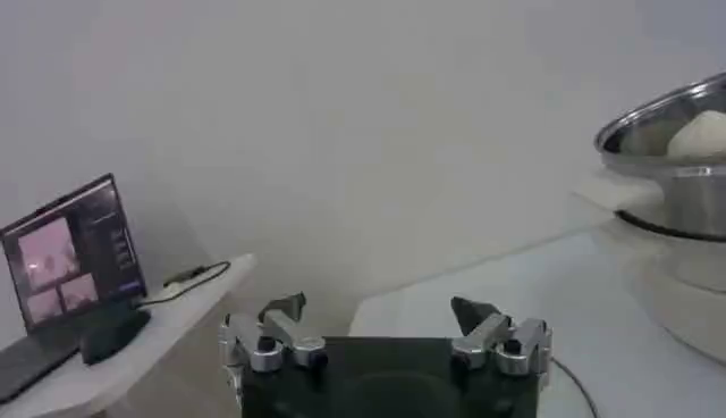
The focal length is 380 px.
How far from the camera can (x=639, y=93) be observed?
59.6cm

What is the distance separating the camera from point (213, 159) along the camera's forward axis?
30.84 inches

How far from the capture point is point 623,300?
1.601 feet

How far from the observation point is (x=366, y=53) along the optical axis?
658 mm

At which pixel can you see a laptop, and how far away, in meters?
[74, 250], 0.763 meters

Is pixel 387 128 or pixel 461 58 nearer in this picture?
pixel 461 58

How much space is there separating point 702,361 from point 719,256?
0.143 m

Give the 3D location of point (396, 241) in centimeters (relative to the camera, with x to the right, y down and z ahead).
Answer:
(7.4, 6.5, 76.8)

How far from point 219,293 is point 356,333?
26.6 centimetres

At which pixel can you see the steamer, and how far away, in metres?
(665, 136), 0.451 metres

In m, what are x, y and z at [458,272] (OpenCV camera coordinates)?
(0.197, 0.125, 0.749)

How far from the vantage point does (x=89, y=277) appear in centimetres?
75.8

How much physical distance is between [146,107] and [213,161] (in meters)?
0.176

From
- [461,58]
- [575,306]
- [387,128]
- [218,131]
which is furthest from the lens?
[218,131]

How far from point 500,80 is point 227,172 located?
21.98 inches

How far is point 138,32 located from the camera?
2.366 feet

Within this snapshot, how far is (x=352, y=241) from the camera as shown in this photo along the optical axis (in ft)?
2.581

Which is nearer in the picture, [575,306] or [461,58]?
[575,306]

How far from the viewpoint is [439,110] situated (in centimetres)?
66.7
